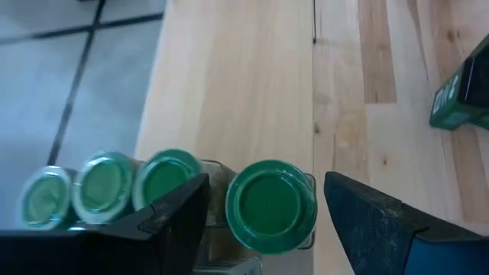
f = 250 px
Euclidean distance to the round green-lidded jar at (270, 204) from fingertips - 11 mm.
